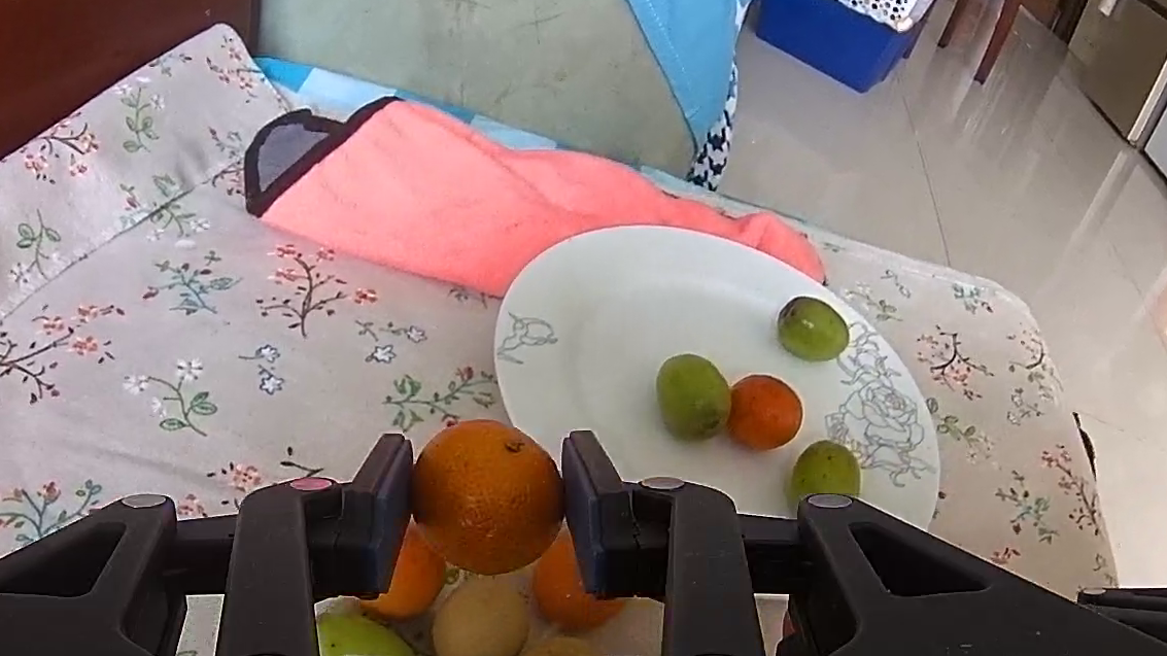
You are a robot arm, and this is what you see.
Q: Does the green fruit seen at x=695, y=398 have a width below 61 mm?
A: yes
Q: To get the orange seen at x=483, y=486 over to the green fruit seen at x=695, y=398, would it have to go right or left in the image?
A: right
Q: The white plate seen at x=592, y=318 is staying where it is; to get the orange seen at x=483, y=486 there, must it go farther from the camera or closer to it?
A: farther
Q: The white plate seen at x=592, y=318 needs to end up where the green fruit seen at x=695, y=398 is; how far left/right, up/down and forward/back should it go by the camera's axes?
A: 33 mm to the right, 27 mm down, 53 mm back
Q: From the white plate seen at x=592, y=318, which vertical direction in the image leads to the orange seen at x=483, y=486? Say up or down.
A: down
